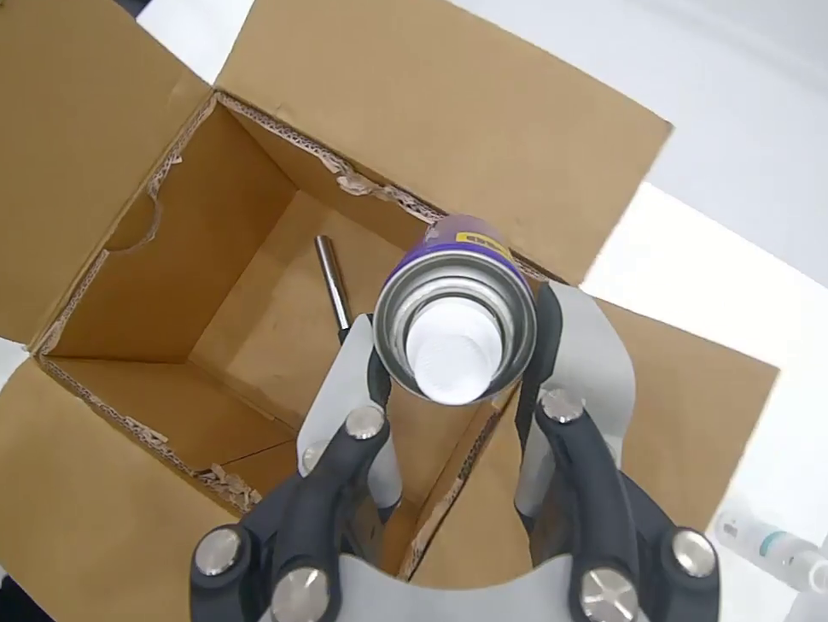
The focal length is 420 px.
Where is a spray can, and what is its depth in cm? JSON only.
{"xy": [454, 319], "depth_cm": 9.1}
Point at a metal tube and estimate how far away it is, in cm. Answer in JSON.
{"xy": [329, 266], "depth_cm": 41.9}
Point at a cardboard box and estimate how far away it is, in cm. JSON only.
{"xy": [131, 219], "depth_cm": 29.5}
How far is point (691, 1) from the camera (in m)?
1.221
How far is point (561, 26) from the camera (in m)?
1.195
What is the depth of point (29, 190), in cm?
24.1
